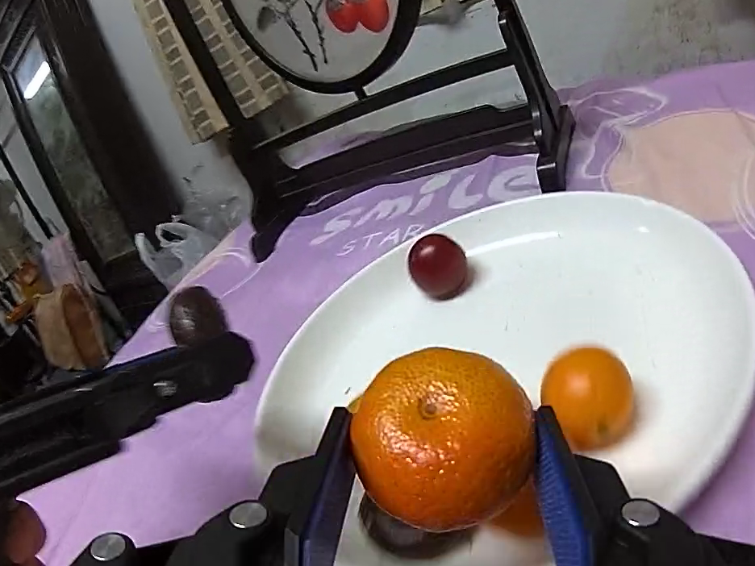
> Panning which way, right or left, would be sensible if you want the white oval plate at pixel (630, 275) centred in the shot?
Right.
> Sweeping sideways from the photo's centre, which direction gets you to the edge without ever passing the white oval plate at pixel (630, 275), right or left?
Left.
